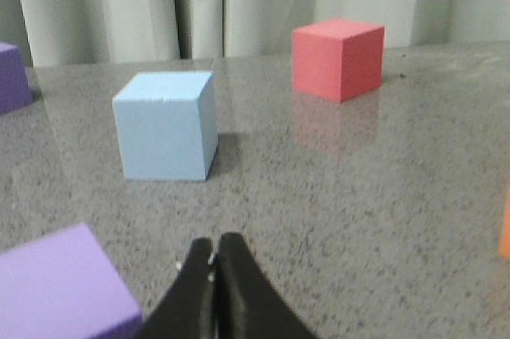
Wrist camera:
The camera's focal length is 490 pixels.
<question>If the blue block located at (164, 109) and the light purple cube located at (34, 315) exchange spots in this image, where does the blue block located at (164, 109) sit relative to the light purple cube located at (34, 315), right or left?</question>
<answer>Left</answer>
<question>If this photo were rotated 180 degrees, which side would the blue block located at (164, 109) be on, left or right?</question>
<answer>Right</answer>
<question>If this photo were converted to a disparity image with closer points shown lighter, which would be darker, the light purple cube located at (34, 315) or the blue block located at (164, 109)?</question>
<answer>The blue block</answer>
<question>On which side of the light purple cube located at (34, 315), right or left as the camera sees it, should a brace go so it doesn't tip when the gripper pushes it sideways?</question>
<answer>Left</answer>
